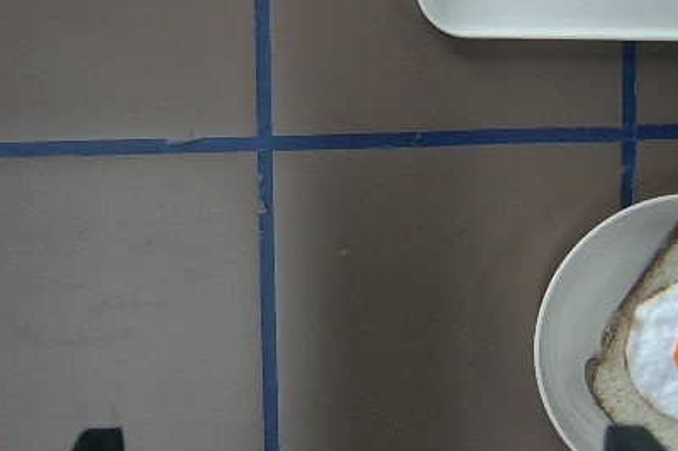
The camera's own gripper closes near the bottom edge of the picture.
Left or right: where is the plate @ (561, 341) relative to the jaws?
right

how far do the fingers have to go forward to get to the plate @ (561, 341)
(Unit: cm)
~35.2 centimeters

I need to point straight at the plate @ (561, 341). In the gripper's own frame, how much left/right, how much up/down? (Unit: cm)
16.0 centimeters right and 9.9 centimeters down

